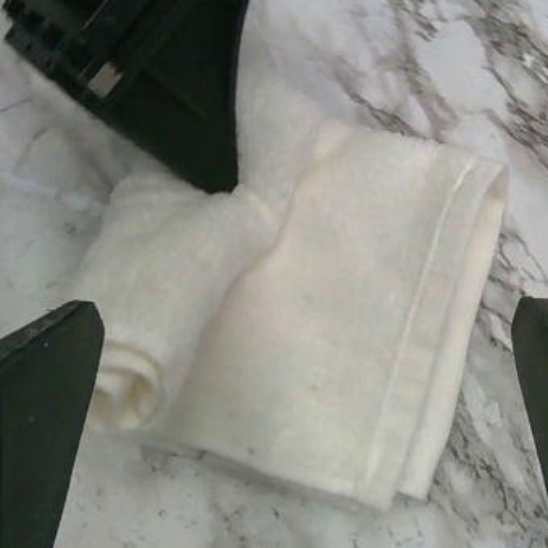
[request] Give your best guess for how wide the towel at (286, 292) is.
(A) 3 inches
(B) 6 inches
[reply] B
